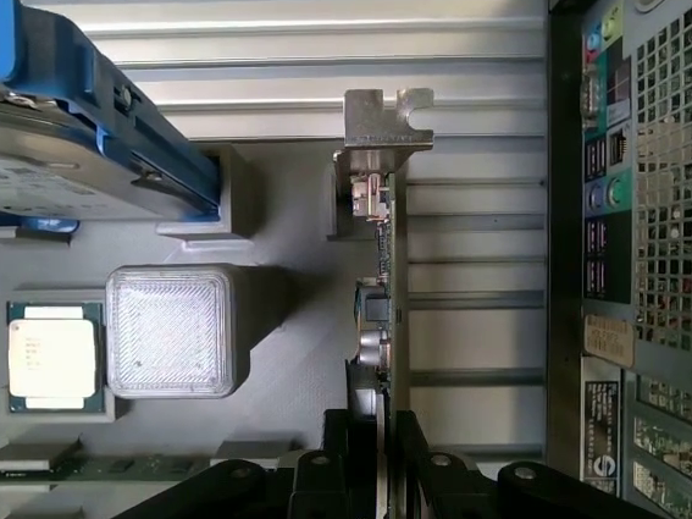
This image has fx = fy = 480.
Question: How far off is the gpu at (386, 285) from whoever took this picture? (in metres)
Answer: Roughly 0.161 m from the viewpoint.

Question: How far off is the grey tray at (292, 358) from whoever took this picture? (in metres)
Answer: Roughly 0.237 m from the viewpoint.

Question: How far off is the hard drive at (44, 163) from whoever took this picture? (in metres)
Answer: Roughly 0.128 m from the viewpoint.

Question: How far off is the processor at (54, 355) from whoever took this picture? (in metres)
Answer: Roughly 0.223 m from the viewpoint.

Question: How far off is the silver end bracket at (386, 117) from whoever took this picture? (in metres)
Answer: Roughly 0.131 m from the viewpoint.

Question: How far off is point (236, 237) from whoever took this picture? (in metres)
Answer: Roughly 0.222 m from the viewpoint.

